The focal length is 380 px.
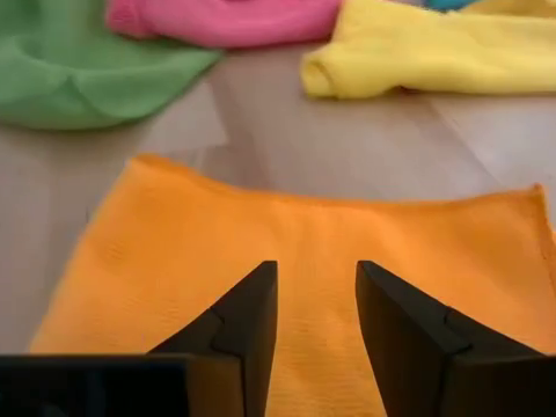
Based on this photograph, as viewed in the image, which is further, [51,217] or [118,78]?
[118,78]

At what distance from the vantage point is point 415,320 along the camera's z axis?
0.228 feet

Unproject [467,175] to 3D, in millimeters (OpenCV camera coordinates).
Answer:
(110, -19, 214)

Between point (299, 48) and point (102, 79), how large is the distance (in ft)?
0.513

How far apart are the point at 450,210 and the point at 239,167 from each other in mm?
113

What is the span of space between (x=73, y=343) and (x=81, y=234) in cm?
5.4

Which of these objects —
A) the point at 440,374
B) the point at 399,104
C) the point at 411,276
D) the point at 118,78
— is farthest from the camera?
the point at 399,104

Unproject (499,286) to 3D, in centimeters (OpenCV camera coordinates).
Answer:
(9.9, 3.5, 16.4)

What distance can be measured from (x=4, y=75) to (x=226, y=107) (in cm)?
12.9

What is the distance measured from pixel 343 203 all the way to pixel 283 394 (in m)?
0.096

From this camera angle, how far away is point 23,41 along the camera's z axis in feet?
0.829

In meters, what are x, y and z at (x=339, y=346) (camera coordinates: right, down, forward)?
(0.024, 0.054, 0.144)

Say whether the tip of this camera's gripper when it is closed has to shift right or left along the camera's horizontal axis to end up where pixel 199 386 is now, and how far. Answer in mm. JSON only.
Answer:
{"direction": "left", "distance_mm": 22}

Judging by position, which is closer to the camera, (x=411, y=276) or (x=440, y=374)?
(x=440, y=374)

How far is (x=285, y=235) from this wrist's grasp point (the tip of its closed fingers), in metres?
0.069

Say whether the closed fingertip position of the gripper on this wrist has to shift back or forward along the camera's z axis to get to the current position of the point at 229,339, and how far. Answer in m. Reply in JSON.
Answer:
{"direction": "back", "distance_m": 0.047}

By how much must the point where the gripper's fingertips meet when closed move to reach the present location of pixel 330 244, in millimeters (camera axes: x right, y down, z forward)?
(11, -2, 66)

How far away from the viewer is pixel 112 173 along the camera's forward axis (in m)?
0.200

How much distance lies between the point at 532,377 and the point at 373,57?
241mm

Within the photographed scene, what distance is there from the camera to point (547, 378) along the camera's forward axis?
39 millimetres

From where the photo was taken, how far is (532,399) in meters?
0.041

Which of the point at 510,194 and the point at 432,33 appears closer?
the point at 510,194

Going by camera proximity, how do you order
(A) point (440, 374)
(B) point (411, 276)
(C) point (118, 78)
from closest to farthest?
(A) point (440, 374), (B) point (411, 276), (C) point (118, 78)

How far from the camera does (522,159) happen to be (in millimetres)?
227

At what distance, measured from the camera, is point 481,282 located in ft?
0.541

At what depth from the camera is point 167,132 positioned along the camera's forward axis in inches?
8.83

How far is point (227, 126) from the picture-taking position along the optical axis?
23.1 cm
